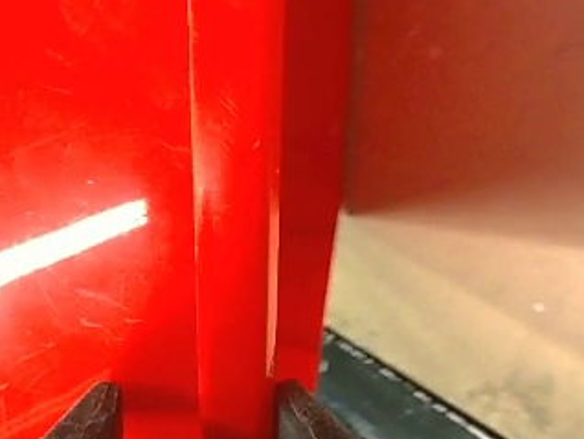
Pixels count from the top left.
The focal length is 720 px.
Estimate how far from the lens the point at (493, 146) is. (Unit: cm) 43.9 centimetres.
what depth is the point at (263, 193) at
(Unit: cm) 12.3 centimetres.
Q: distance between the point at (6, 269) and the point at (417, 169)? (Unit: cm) 37.9 centimetres.
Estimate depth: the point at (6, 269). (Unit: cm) 14.5 centimetres.
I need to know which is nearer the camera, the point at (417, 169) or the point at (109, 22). The point at (109, 22).
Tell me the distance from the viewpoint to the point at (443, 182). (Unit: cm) 47.7 centimetres.
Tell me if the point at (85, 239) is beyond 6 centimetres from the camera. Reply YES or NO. YES.
